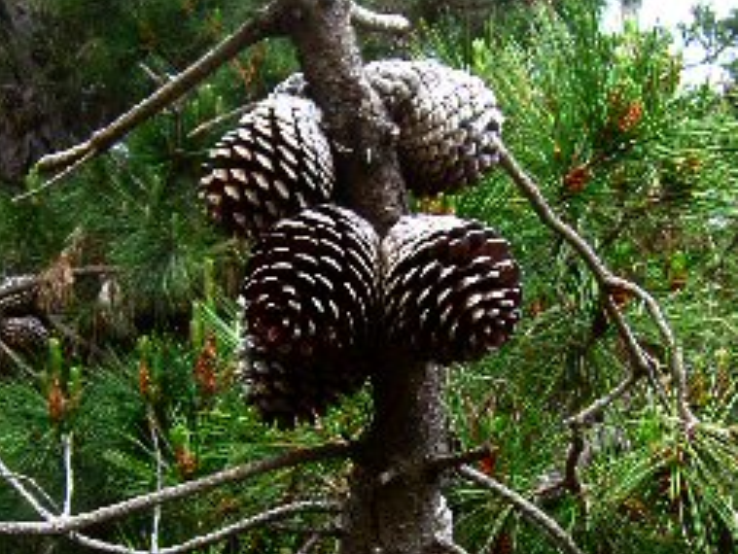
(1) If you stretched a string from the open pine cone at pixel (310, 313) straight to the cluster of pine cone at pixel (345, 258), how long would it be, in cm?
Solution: Around 3.9 centimeters
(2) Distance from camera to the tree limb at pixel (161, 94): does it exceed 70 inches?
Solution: No
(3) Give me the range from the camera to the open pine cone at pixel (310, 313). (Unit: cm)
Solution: Around 127.0 centimeters
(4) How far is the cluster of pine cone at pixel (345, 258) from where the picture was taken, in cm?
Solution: Around 128.5 centimeters
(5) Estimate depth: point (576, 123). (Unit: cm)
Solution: Around 159.6 centimeters
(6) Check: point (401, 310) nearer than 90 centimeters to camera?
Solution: No
